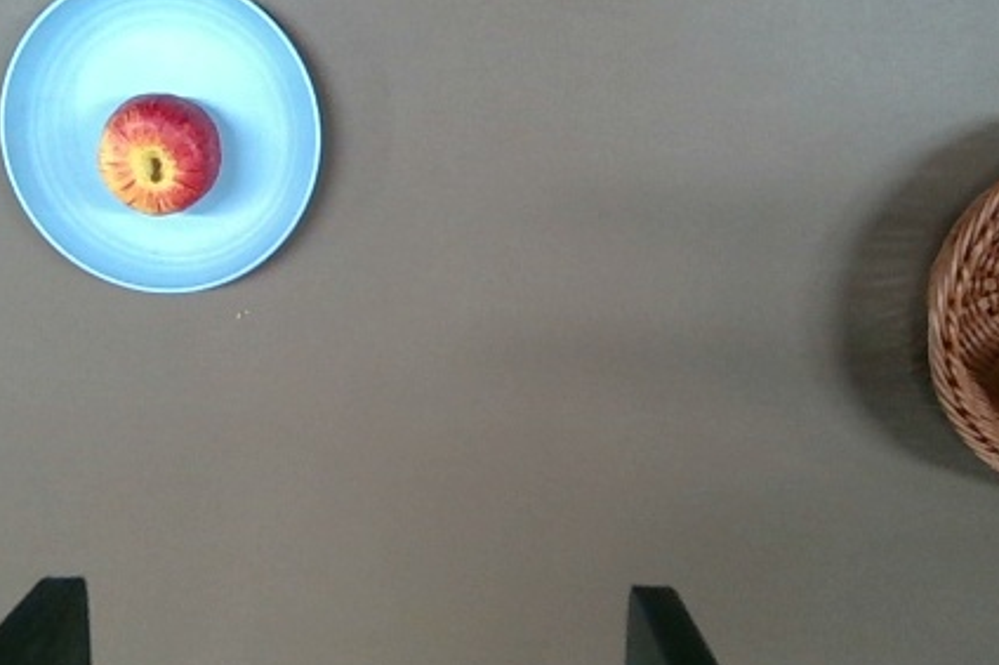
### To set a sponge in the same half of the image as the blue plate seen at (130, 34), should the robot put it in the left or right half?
left

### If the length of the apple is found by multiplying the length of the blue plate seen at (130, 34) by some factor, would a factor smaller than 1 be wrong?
no

